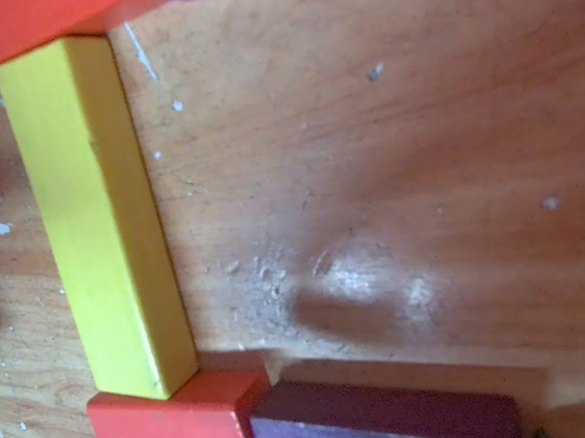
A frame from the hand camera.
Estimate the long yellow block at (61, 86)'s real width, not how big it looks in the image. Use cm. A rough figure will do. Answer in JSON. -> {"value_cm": 3}
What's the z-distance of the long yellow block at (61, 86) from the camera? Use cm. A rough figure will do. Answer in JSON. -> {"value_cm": 11}
